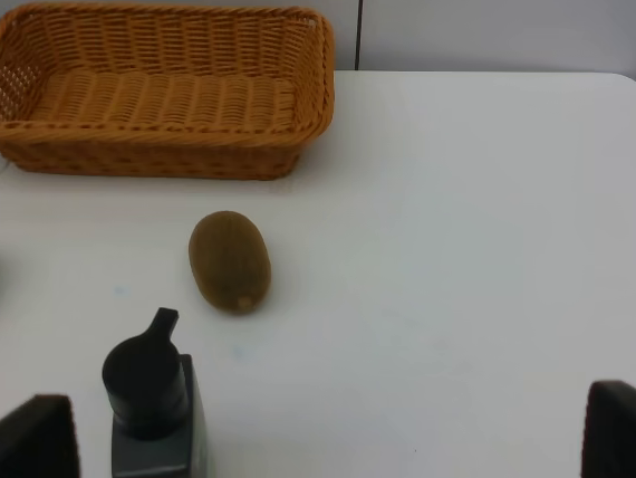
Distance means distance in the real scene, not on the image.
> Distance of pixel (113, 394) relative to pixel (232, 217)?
Around 0.230 m.
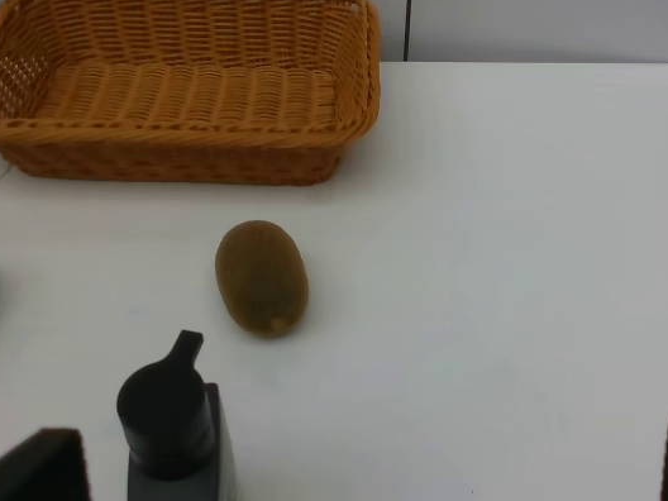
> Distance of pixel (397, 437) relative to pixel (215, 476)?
Around 0.152 m.
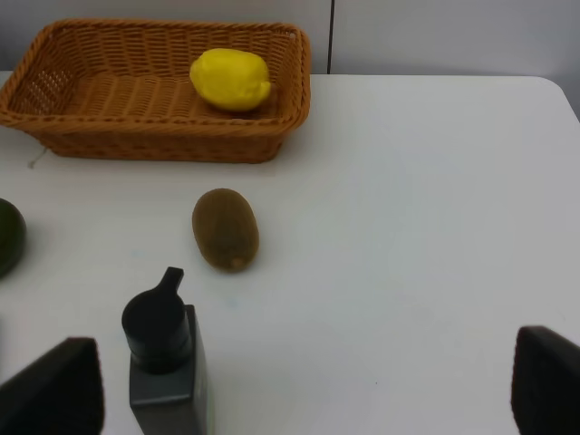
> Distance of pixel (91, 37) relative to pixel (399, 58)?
Around 0.363 m.
